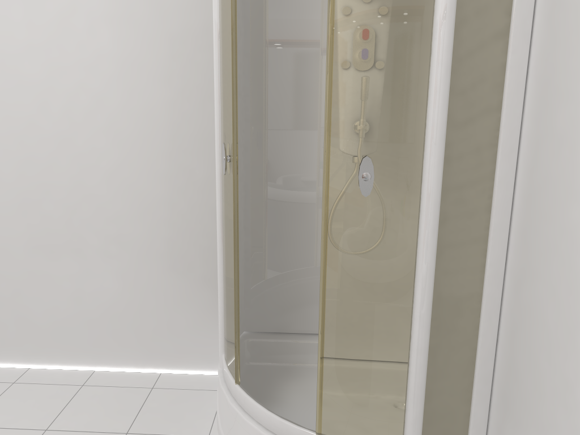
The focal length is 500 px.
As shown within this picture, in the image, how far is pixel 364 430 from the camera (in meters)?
1.51

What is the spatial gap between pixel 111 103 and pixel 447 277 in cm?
162

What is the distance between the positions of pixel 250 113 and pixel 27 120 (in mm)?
1008

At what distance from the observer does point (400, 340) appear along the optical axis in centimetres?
143

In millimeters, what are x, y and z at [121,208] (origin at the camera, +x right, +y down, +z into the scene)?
(-779, -41, 2323)

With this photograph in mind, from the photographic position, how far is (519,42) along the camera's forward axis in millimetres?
1264

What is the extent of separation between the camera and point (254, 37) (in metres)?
2.11

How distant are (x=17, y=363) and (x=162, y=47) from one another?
171 cm

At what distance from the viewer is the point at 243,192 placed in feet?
7.40

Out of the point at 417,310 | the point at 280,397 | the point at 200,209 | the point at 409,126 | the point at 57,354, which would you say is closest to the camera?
the point at 409,126

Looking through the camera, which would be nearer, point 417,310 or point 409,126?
point 409,126

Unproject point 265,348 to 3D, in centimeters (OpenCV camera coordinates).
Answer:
(-11, 61, 235)

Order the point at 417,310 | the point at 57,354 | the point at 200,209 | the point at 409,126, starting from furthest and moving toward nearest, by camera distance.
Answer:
the point at 57,354 → the point at 200,209 → the point at 417,310 → the point at 409,126

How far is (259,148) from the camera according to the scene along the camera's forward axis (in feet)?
7.25

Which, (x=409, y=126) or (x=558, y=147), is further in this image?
(x=409, y=126)

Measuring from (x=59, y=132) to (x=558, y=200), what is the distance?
79.7 inches

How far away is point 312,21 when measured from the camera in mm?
2085

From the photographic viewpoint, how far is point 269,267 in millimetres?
2327

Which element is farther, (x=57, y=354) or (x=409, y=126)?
(x=57, y=354)

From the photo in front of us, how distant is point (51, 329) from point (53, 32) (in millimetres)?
1394

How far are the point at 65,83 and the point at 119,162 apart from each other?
0.41 m

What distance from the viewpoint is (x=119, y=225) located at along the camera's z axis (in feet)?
7.68

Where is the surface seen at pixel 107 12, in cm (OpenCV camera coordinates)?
(-78, -87, 214)
